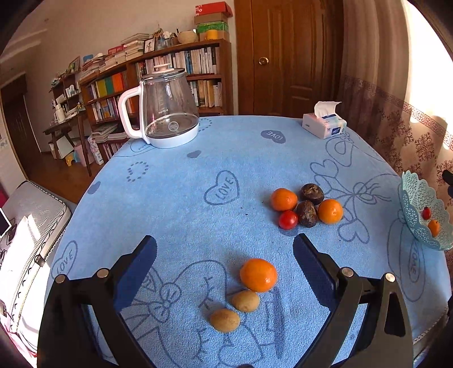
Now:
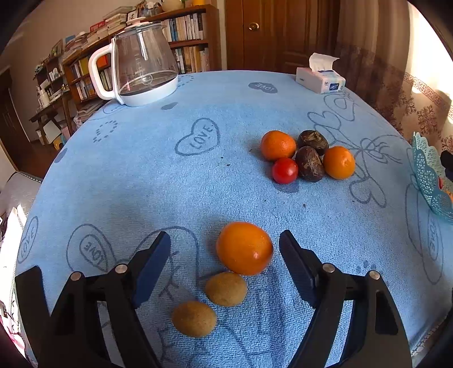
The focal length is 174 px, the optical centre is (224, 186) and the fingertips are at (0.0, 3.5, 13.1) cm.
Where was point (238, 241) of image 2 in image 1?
[255, 269]
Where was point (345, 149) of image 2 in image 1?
[336, 199]
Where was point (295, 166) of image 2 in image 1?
[295, 217]
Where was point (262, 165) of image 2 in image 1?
[271, 214]
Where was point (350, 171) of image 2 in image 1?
[338, 218]
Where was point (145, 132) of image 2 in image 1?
[176, 180]
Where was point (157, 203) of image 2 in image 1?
[194, 242]
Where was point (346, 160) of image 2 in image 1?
[335, 211]
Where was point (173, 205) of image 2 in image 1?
[206, 244]
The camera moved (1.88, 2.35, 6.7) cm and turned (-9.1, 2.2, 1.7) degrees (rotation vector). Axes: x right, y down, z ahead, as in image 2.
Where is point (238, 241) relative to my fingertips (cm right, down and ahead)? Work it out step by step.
In image 1: (255, 269)
Lens distortion: too large to triangulate
Depth by eye ≈ 10.9 cm
Right of the camera = (x − centre x) × depth ÷ focal length = (238 − 224) × 10.9 ÷ 174 = 0.9 cm
Down from the camera = (y − centre y) × depth ÷ focal length = (241 − 186) × 10.9 ÷ 174 = 3.4 cm
Offset = (right, down, depth) − fingertips = (0.9, 3.4, 10.9) − (0.0, 3.5, 13.1) = (0.9, -0.1, -2.2) cm
Between the fingers? yes
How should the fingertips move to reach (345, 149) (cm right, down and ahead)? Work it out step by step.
In image 1: (336, 199)
Lens distortion: too large to triangulate
Depth by eye ≈ 15.8 cm
Right of the camera ≈ 13.6 cm
Down from the camera ≈ -4.2 cm
Offset = (right, down, depth) − fingertips = (13.6, -4.2, 15.8) − (0.0, 3.5, 13.1) = (13.6, -7.7, 2.7) cm
Between the fingers? no
